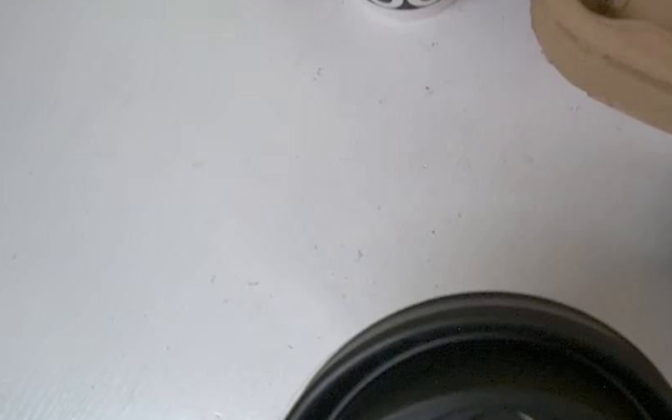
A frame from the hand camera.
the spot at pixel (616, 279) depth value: 229 millimetres
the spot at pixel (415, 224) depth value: 258 millimetres
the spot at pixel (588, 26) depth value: 188 millimetres
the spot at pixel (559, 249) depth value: 239 millimetres
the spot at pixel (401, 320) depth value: 100 millimetres
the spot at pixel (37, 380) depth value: 278 millimetres
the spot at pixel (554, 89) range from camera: 258 millimetres
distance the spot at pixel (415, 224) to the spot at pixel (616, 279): 95 millimetres
